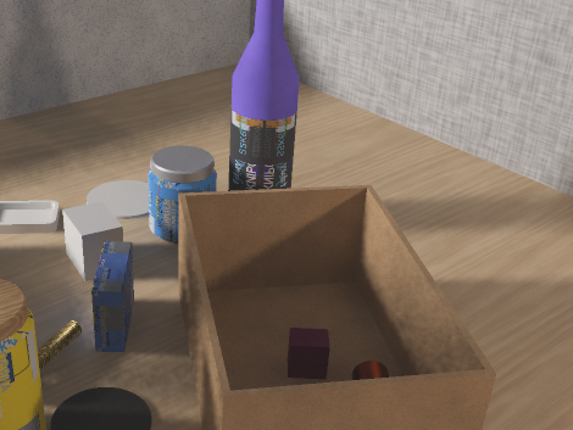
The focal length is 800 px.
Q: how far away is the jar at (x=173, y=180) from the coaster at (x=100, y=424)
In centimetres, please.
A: 31.7
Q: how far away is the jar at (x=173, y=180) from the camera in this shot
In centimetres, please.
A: 90.0
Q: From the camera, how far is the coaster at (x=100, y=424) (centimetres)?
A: 67.1
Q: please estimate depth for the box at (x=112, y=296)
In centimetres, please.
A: 72.9
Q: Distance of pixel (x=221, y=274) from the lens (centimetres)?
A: 85.0
